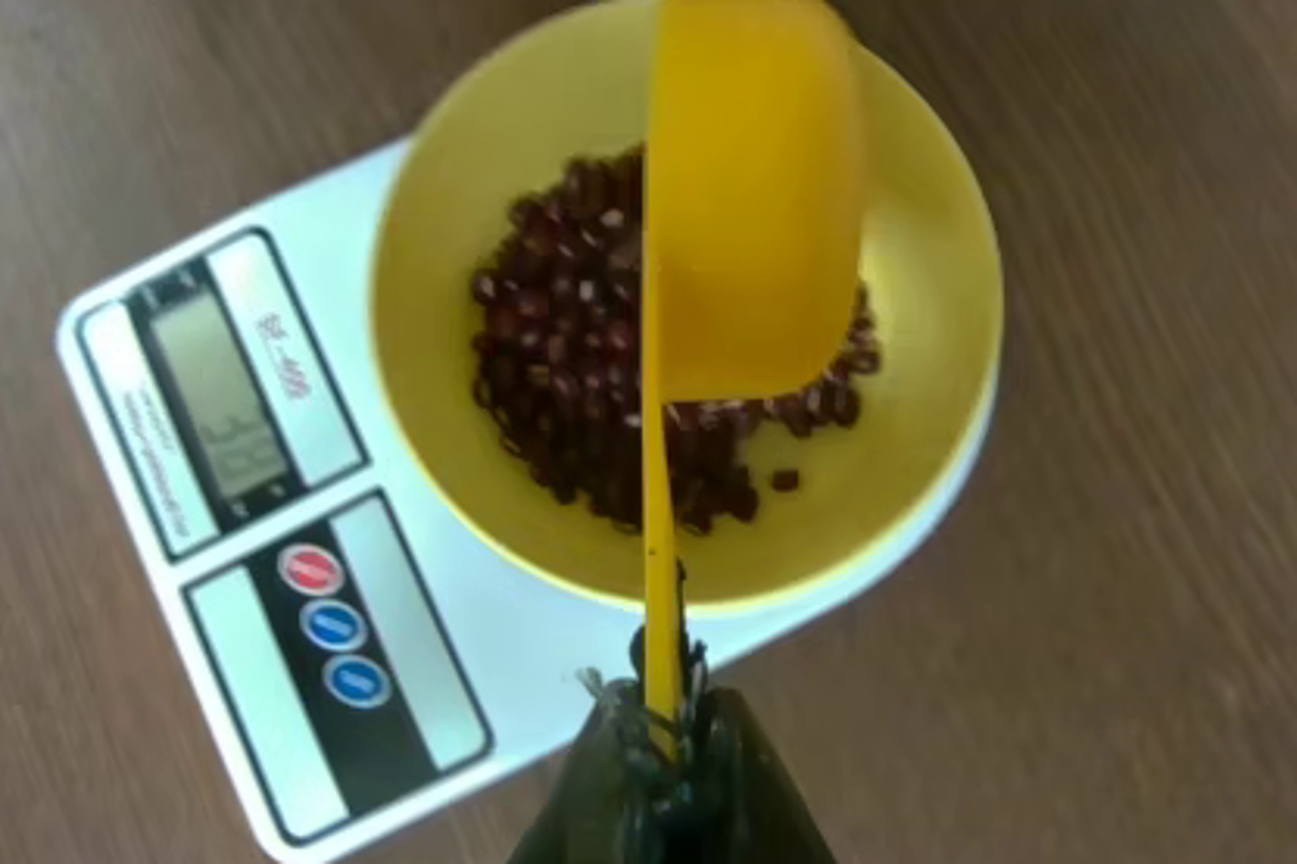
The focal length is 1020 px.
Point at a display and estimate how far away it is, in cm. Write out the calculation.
Pixel: (194, 338)
Edges: (182, 304), (255, 486)
Apparent span = √((255 - 182)² + (486 - 304)²) = 196 px
Physical span ≈ 5.0 cm
Distance from the camera = focal length × physical span / apparent span = 1020 × 5.0 / 196 = 26.0 cm
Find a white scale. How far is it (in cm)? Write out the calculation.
Pixel: (381, 653)
Edges: (203, 234), (478, 787)
Apparent span = √((478 - 203)² + (787 - 234)²) = 618 px
Physical span ≈ 15.2 cm
Distance from the camera = focal length × physical span / apparent span = 1020 × 15.2 / 618 = 25.1 cm
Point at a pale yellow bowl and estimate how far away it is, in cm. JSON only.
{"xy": [550, 104], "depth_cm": 21.6}
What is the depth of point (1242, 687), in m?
0.264
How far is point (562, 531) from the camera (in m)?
0.206
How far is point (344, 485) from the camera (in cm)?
24.4
